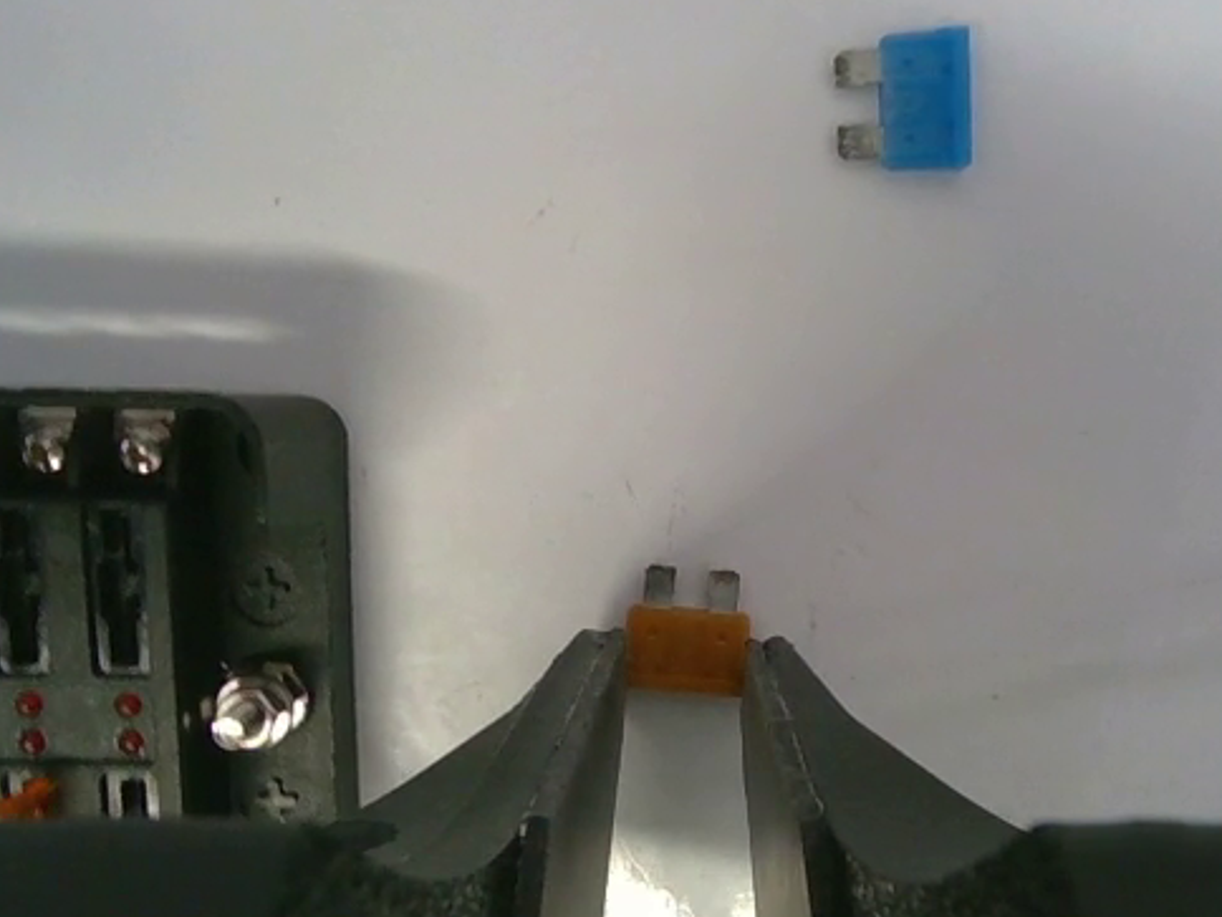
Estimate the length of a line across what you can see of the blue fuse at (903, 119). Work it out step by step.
True size ≈ 1.9 cm
Opposite edges: (900, 32), (905, 169)
Apparent size = √((905 − 900)² + (169 − 32)²) = 137 px
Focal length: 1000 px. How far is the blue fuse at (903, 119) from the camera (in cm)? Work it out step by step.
Distance from the camera = focal length × true size ÷ apparent size = 1000 × 1.9 ÷ 137 = 13.9 cm
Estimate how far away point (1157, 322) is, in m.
0.147
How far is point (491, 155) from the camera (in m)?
0.141
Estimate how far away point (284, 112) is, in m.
0.139
